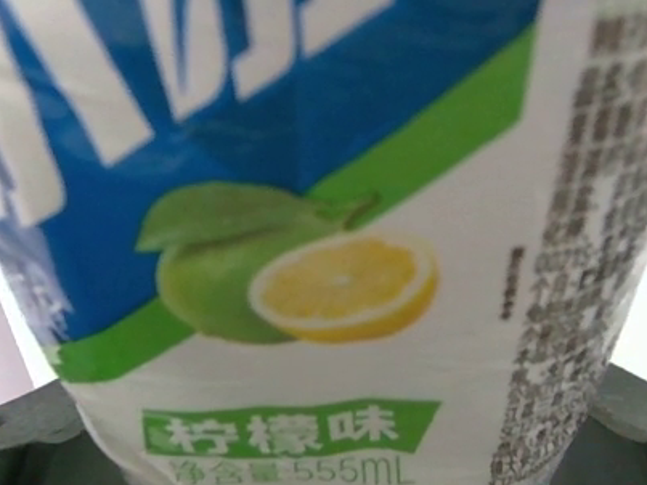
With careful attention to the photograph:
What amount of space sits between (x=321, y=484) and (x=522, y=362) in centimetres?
3.1

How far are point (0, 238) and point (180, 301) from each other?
0.060ft

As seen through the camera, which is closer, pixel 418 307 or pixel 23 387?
pixel 418 307

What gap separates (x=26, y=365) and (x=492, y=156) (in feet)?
2.434

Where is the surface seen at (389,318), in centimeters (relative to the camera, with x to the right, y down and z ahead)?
(0.7, 0.8, 6.5)

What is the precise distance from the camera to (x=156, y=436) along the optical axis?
77 millimetres

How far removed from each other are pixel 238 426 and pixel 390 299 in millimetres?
26

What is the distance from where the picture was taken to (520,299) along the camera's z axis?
64 mm

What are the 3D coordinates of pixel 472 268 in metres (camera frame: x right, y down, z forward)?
(0.015, 0.003, 0.061)

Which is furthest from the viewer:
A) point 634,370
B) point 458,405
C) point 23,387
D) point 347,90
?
point 23,387

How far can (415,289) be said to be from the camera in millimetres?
63

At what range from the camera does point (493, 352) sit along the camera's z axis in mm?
68

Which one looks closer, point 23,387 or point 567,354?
point 567,354

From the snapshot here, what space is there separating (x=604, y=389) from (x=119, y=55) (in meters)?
0.076

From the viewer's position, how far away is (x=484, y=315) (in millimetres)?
65

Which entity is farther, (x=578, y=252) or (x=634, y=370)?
(x=634, y=370)

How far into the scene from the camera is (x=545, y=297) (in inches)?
2.53

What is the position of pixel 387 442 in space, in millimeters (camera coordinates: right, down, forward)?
(8, 24, 76)

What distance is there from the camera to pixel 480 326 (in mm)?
66

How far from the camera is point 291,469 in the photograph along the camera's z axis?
7.9 centimetres

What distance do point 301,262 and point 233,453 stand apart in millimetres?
30

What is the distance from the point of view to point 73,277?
0.063 m

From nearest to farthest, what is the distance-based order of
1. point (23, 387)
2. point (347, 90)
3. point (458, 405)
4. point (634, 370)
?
point (347, 90) < point (458, 405) < point (634, 370) < point (23, 387)
